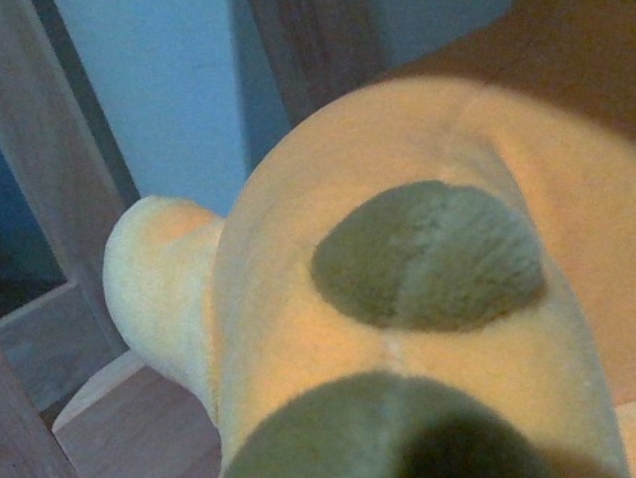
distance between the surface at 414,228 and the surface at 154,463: 18.3 cm
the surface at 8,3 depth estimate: 45.4 cm
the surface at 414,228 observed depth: 6.2 cm
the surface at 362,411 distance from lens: 5.6 cm
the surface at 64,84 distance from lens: 47.4 cm
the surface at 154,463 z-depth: 21.1 cm
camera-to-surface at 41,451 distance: 18.4 cm
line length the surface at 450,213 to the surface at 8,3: 48.7 cm
